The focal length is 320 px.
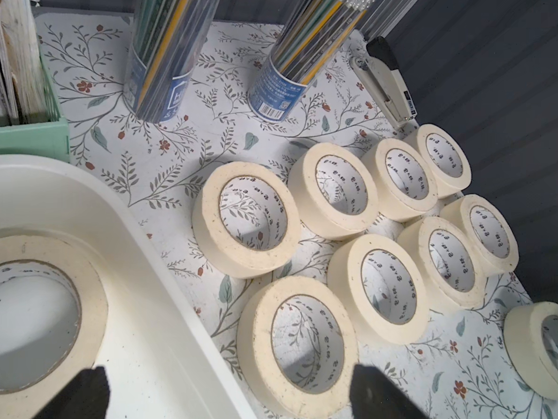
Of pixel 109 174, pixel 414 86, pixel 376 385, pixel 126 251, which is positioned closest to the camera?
pixel 376 385

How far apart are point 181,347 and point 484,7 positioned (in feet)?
2.276

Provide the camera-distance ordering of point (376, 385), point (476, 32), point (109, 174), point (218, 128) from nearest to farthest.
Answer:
point (376, 385)
point (109, 174)
point (218, 128)
point (476, 32)

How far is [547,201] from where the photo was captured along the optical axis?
1.963 feet

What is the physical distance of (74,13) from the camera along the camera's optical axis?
1.147 feet

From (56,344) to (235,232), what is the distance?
0.627 feet

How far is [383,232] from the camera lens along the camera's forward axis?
0.472 m

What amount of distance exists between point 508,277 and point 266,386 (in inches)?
18.69

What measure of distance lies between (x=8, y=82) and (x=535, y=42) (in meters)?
0.705

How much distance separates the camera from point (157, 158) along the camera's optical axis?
33.2 cm

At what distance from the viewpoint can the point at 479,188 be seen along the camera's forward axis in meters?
0.664

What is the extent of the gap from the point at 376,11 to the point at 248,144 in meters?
0.481

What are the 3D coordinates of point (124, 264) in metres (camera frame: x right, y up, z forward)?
(-0.120, -0.040, 0.228)

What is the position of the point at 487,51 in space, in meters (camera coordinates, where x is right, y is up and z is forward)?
(0.348, 0.254, 0.608)

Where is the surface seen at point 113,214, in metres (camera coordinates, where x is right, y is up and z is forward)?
(-0.117, -0.003, 0.206)

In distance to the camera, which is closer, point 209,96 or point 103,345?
point 103,345

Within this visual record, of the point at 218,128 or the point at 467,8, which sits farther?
the point at 467,8

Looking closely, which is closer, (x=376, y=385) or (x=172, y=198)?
(x=376, y=385)

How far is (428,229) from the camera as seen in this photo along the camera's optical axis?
0.467 meters

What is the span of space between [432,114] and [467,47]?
118 millimetres

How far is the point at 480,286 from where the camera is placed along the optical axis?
0.468 meters

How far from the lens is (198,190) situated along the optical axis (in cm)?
34.3

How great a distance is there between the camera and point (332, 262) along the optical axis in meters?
0.390
